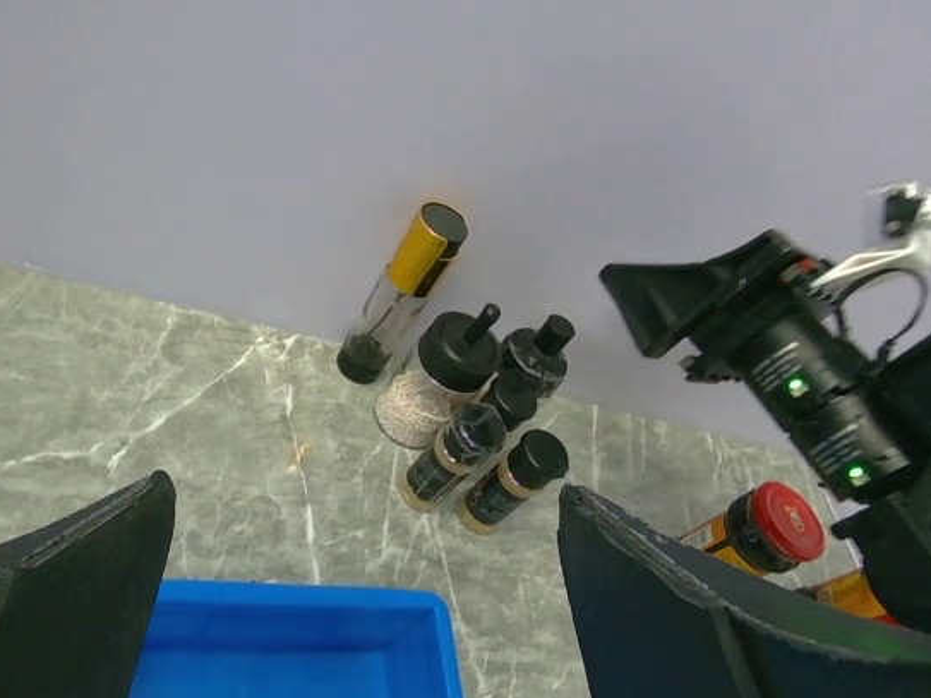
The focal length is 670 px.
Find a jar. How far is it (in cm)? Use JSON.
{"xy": [767, 532], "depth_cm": 50.4}
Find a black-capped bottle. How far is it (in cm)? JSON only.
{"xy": [470, 438], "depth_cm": 46.6}
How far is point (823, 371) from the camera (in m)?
0.375
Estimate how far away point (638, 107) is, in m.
0.443
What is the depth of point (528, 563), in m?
0.561
